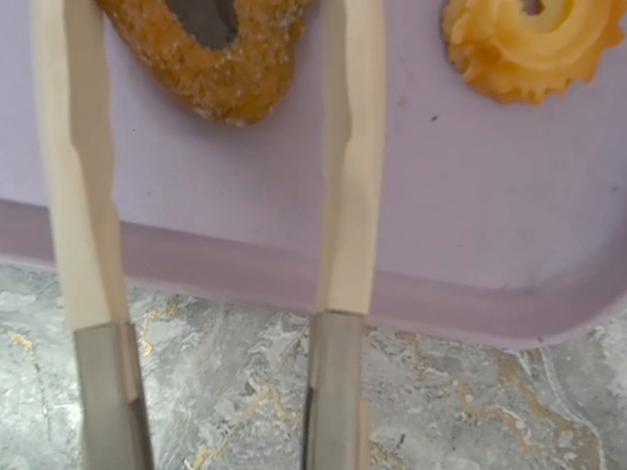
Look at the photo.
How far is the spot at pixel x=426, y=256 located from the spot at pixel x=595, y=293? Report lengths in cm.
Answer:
roughly 4.7 cm
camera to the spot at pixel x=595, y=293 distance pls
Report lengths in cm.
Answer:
roughly 14.5 cm
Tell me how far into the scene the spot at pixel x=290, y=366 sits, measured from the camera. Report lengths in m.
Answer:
roughly 0.140 m
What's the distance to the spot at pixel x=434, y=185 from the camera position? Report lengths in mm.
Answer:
roughly 135 mm
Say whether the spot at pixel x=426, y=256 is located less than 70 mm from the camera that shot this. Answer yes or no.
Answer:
no
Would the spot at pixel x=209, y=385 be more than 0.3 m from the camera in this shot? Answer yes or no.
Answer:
no
